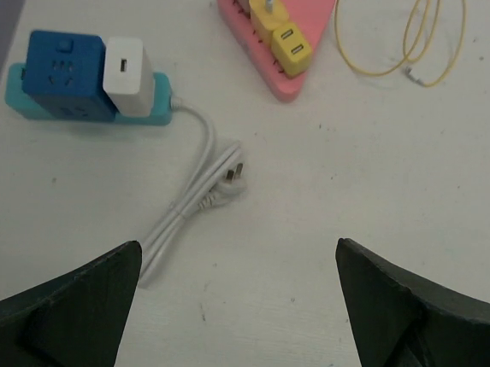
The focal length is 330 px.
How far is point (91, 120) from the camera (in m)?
0.334
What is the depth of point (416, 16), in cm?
43.5
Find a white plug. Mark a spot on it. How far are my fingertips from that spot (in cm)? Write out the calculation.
Where the fingertips would meet: at (239, 243), depth ≈ 14.8 cm
White plug: at (129, 84), depth ≈ 28.6 cm
Forward = object depth − fingertip depth = 28.6 − 14.8 = 13.8 cm
Right of the fingertips ≈ -10.3 cm
Down from the fingertips ≈ -11.5 cm
Total distance = √(forward² + right² + down²) = √(13.8² + (-10.3)² + (-11.5)²) = 20.7 cm
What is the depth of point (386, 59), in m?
0.420
